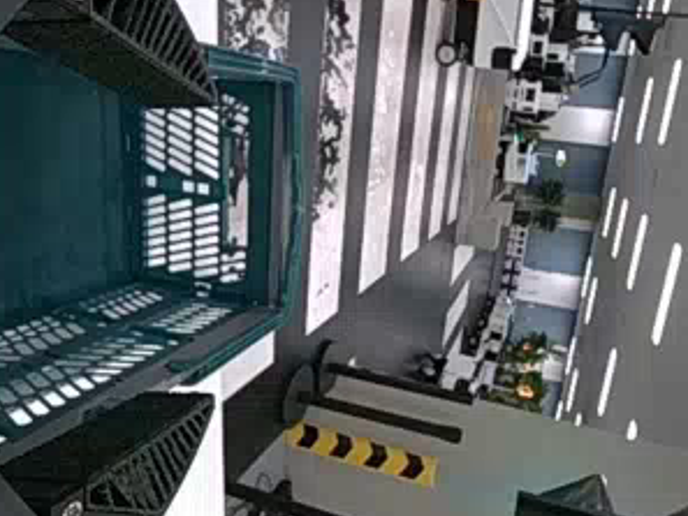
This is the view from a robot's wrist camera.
Tell me which of the surface at (571,179) and the surface at (612,352) is more distant from the lens.
surface at (571,179)
For this image, determine the depth of the surface at (246,436). [feet] Just the number.
7.5
is the surface at (353,315) closer than 4 feet to the camera
Yes or no?
No.
Which is more close to camera, the surface at (119,102) or the surface at (79,401)?
surface at (79,401)
depth from camera for the surface at (8,237)
[feet] Just the number.
1.2
